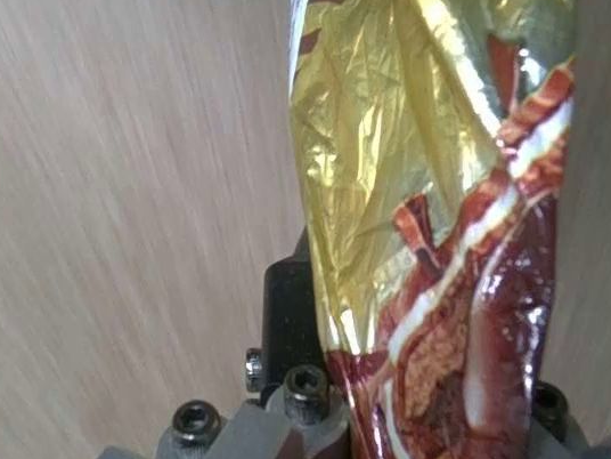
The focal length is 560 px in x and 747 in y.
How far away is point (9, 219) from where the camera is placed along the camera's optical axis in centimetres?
16.8

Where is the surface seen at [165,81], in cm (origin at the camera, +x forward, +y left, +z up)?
(17.3, 4.4, 3.5)

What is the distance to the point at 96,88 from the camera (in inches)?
6.92

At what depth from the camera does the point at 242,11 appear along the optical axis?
177 millimetres

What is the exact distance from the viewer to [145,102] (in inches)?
6.79

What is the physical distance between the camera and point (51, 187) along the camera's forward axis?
0.556 ft

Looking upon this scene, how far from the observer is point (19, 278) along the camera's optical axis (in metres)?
0.16

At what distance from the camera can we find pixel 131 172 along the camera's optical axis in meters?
0.17

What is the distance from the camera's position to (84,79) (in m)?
0.18

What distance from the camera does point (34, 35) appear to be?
0.18 meters

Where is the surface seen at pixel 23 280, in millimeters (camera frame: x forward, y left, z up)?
(163, 86, -12)

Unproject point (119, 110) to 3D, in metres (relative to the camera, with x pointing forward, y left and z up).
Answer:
(0.173, 0.059, 0.028)
